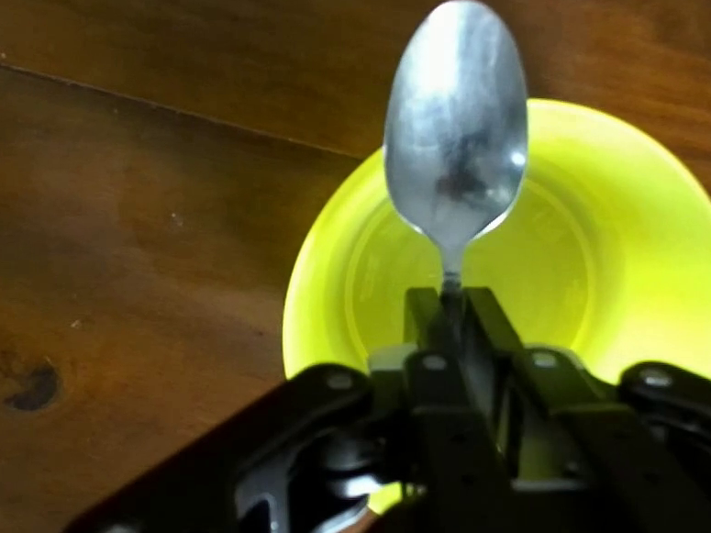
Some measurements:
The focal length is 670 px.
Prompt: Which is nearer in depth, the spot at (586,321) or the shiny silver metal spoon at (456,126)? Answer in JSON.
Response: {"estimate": "shiny silver metal spoon at (456,126)"}

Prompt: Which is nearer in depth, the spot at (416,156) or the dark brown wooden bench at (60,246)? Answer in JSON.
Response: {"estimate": "spot at (416,156)"}

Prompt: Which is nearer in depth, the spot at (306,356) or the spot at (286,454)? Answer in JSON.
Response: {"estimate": "spot at (286,454)"}

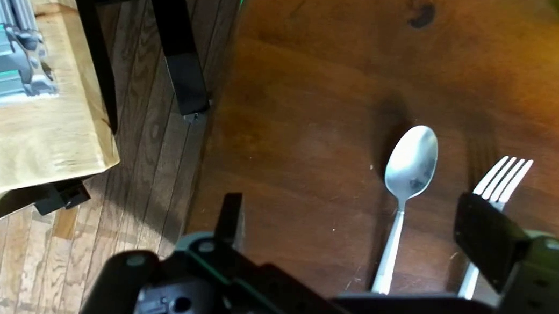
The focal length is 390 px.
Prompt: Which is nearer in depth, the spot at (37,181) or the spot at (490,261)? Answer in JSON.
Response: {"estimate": "spot at (490,261)"}

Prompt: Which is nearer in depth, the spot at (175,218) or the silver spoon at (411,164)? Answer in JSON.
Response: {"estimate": "silver spoon at (411,164)"}

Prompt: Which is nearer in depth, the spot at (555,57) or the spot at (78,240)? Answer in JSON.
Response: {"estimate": "spot at (555,57)"}

